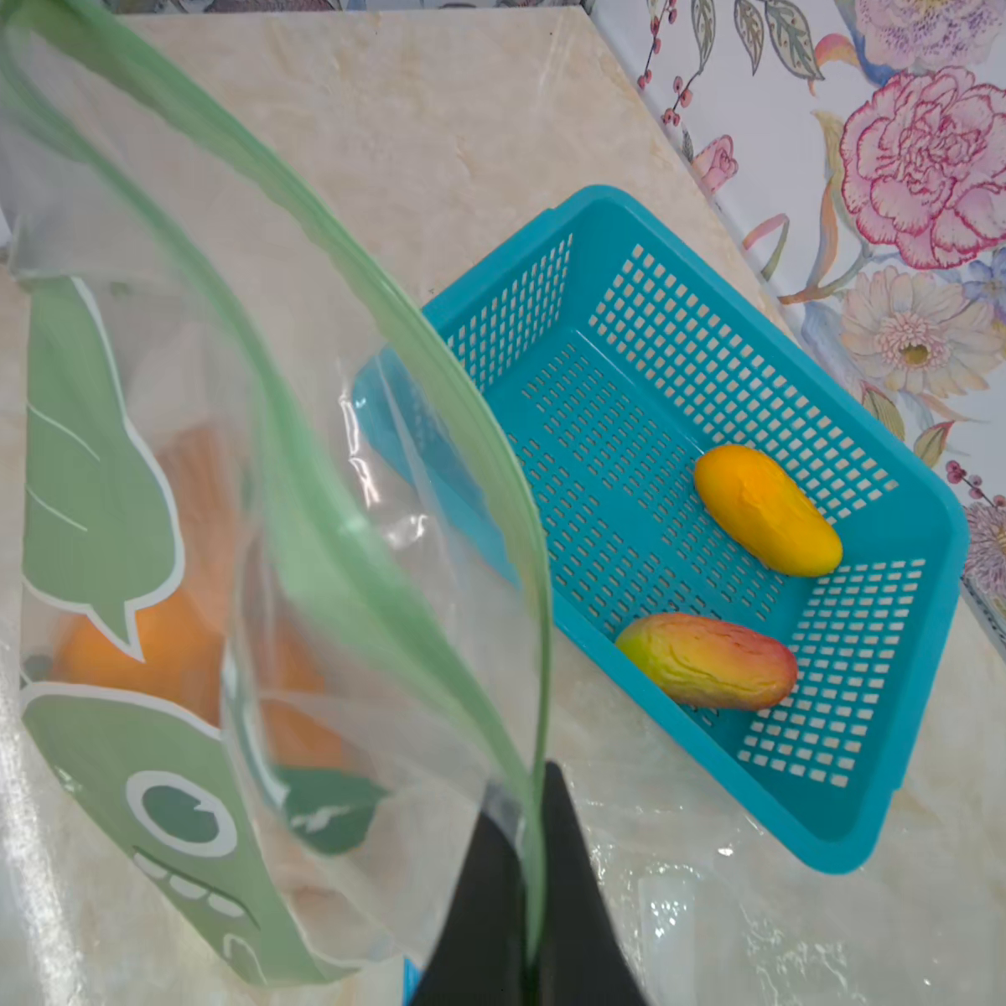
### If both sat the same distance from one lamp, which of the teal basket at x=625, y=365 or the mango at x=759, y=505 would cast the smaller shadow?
the mango

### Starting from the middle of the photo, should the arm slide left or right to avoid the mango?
left

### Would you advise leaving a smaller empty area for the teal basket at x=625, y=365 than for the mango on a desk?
no

